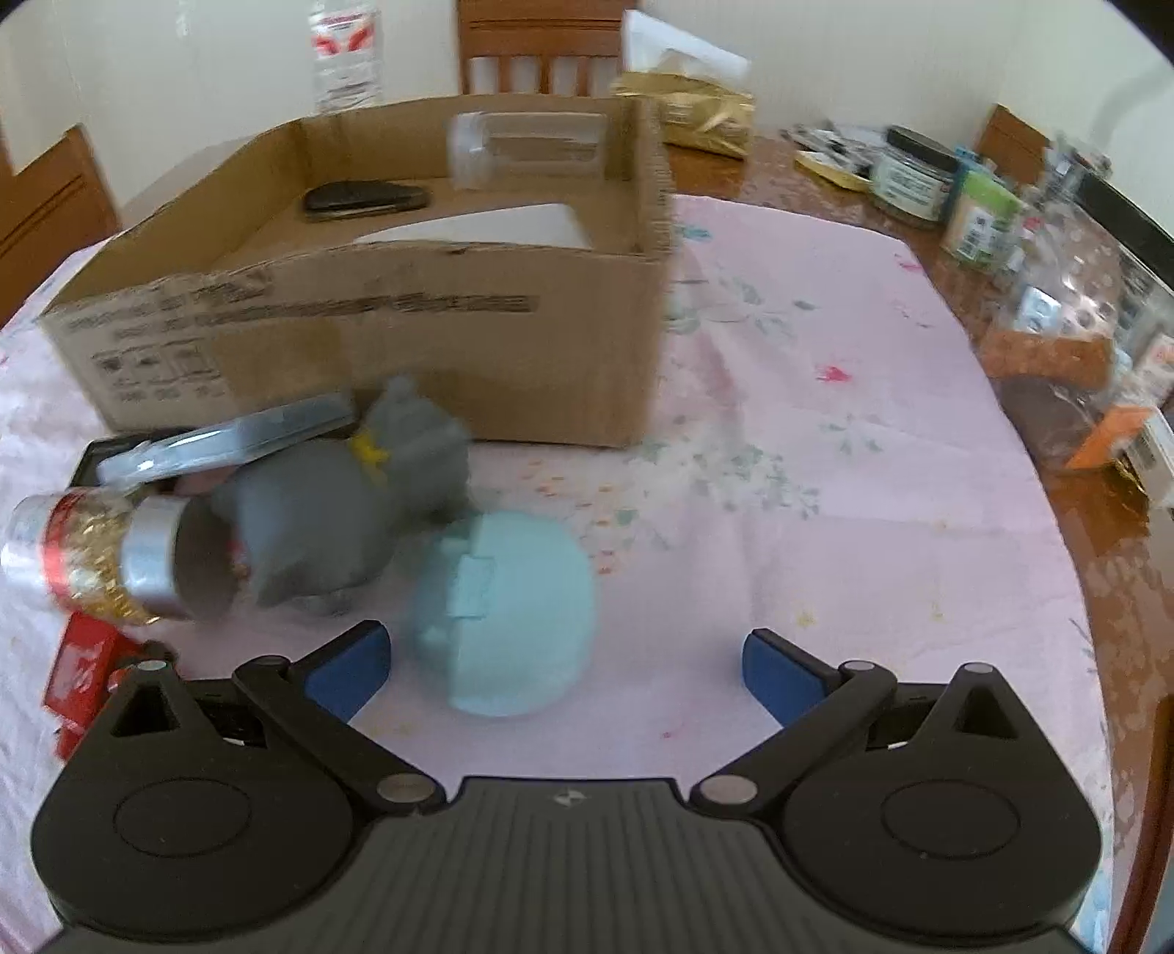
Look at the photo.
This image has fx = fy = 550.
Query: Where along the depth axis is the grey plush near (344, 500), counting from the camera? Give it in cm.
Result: Maybe 13.4 cm.
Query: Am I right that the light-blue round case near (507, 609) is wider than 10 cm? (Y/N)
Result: N.
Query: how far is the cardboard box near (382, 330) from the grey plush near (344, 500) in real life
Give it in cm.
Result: It's about 5.2 cm.
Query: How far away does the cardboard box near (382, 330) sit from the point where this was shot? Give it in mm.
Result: 148 mm from the camera.
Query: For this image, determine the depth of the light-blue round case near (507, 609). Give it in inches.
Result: It's about 5.3 in away.
